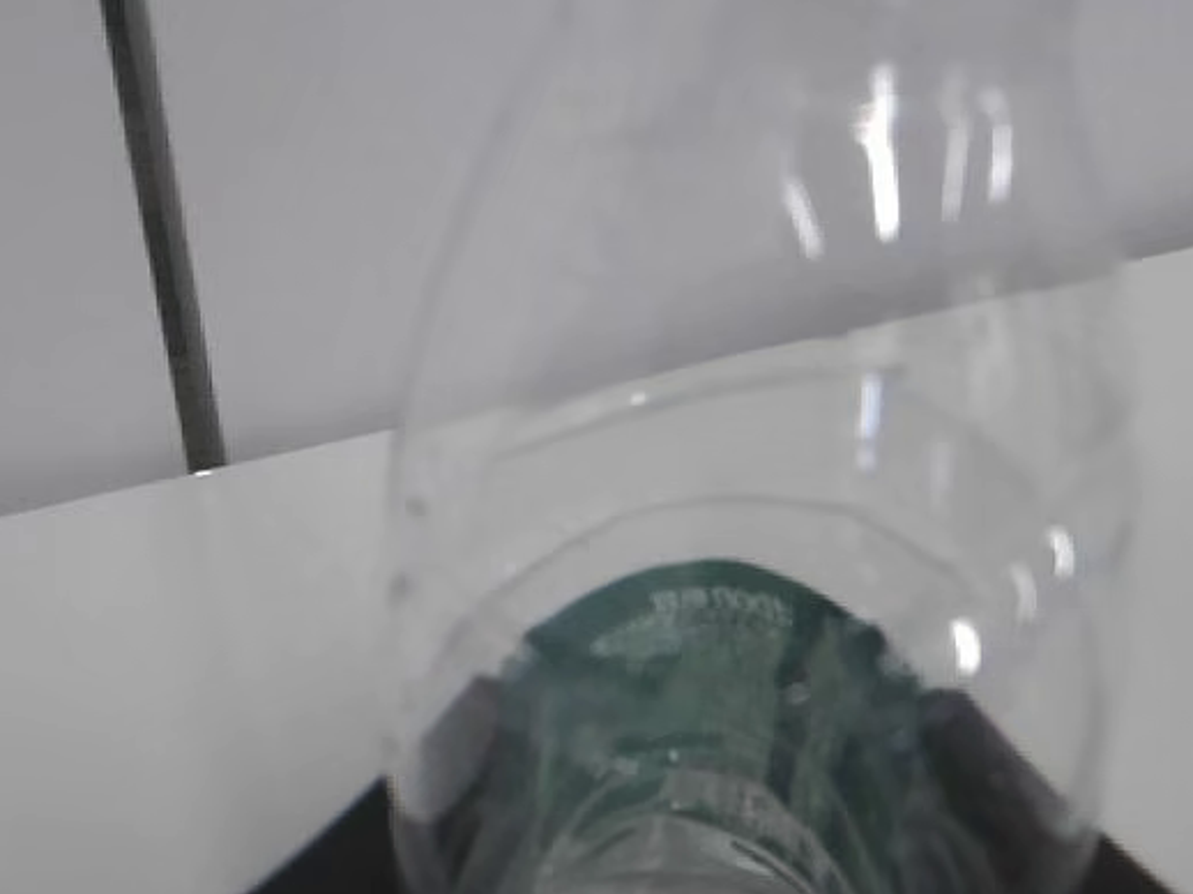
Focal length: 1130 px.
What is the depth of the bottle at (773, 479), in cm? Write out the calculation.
Real size ≈ 19.3 cm
Opposite edges: (394, 479), (1129, 479)
Size in pixels = 1129 − 394 = 735 px
Distance from the camera = focal length × real size / size in pixels = 1130 × 19.3 / 735 = 29.7 cm
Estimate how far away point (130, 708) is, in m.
0.209
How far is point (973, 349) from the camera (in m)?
0.369
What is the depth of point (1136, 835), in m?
0.203
